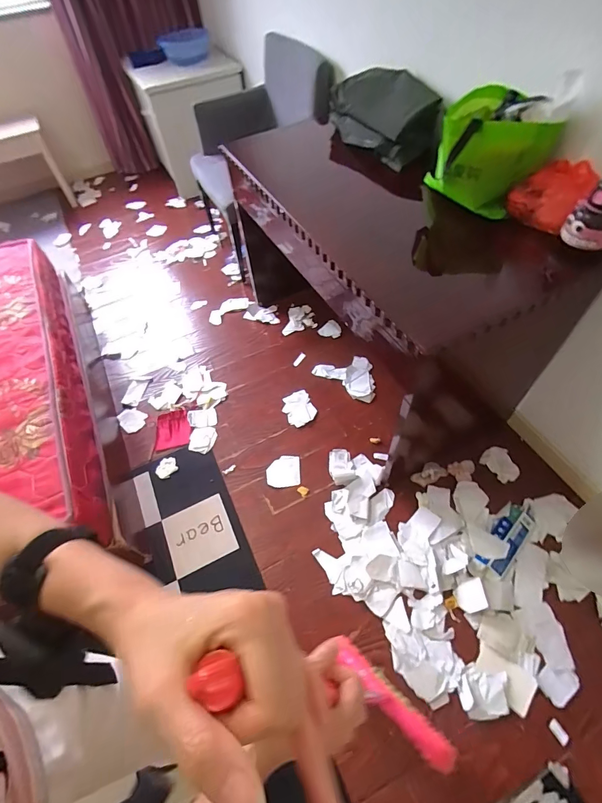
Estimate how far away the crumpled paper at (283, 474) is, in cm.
138.5
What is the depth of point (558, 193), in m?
0.863
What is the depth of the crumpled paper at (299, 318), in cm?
180.2
